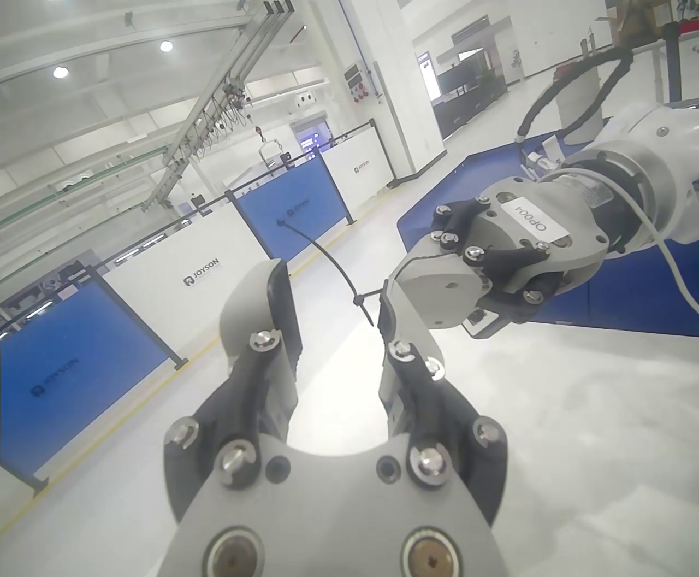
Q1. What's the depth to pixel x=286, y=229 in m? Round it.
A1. around 3.3 metres

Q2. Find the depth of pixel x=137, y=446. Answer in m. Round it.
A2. around 1.8 metres

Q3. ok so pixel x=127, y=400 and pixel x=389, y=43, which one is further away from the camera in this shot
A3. pixel x=389, y=43

